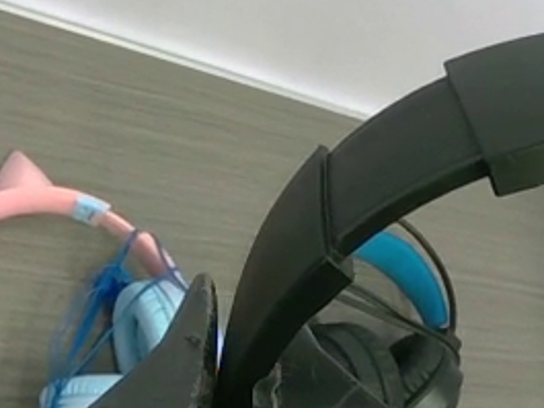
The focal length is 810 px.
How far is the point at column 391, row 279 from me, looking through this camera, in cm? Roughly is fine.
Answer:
Roughly 74 centimetres.
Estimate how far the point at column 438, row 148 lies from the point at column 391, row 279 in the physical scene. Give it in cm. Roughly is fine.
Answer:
Roughly 67 centimetres.
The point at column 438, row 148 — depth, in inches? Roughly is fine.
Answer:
Roughly 3 inches.
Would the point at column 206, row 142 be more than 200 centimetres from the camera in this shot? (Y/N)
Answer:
N.
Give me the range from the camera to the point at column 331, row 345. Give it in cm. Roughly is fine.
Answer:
Roughly 59 centimetres.
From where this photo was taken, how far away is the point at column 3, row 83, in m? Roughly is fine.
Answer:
Roughly 0.60 metres.
